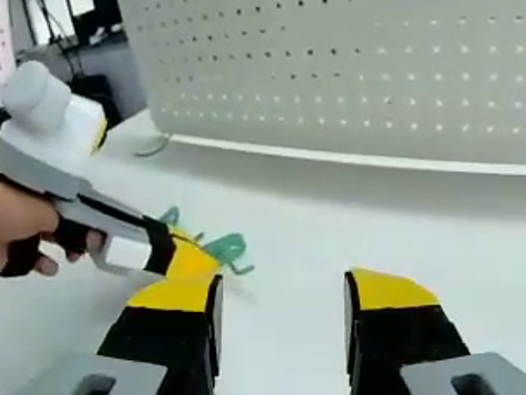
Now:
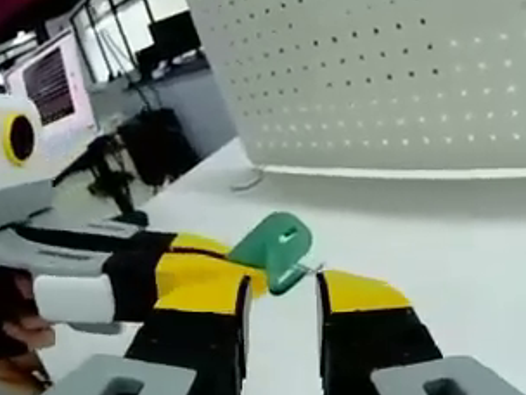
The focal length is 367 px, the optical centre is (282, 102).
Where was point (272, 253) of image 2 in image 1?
moved
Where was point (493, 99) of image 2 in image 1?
[418, 86]
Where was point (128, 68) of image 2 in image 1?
[69, 32]
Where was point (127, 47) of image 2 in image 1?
[69, 11]
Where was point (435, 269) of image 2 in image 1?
[339, 256]
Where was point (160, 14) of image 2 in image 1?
out of view
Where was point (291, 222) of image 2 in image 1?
moved
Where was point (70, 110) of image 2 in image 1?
out of view
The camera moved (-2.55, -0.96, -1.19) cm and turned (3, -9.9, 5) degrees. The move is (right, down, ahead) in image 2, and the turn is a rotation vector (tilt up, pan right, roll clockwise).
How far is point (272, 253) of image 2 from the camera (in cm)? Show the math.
In image 1: it moved, so can't triangulate
Depth ≈ 14.5 cm
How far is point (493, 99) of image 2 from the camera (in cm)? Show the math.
In image 1: (418, 86)
Lens distortion: too large to triangulate
Depth ≈ 31.8 cm
